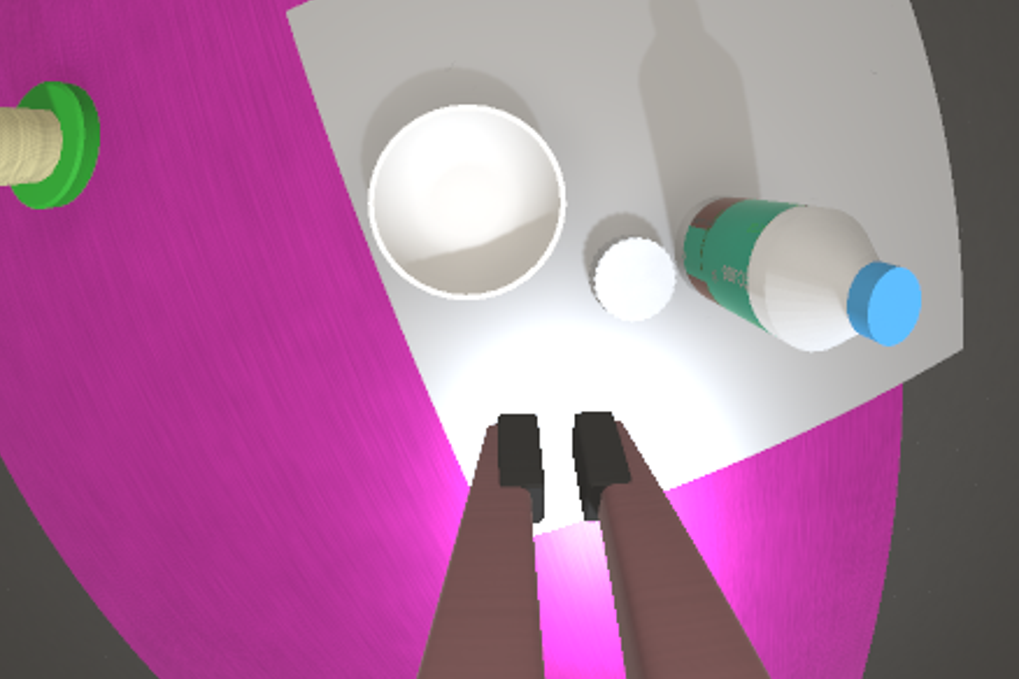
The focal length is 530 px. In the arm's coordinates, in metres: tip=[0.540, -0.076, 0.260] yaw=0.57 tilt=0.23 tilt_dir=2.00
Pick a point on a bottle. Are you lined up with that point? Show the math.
Bottle: at (796, 273)
Going straight down, the gripper lands at: (501, 261)
Error right in the picture ≈ 0.114 m
Error up in the picture ≈ 0.013 m, ignoring height (the point only appears below the landing spot because of the viewpoint)
Picture right, in the arm's axes = (cos(yaw), sin(yaw)) = (cos(0.57), sin(0.57)) = (0.842, 0.540)
Picture up, in the arm's axes = (-sin(yaw), cos(yaw)) = (-0.540, 0.842)
Move = error right × picture right + error up × picture up = 0.114 × (0.842, 0.540) + 0.013 × (-0.540, 0.842) = (0.089, 0.073) m
New position = tip + move = (0.540, -0.076) + (0.089, 0.073) = (0.629, -0.003) m
Distance to move = √(0.089² + 0.073²) = 0.115 m
Lined up (within 0.02 m)? 0.115 ≥ 0.02, so no
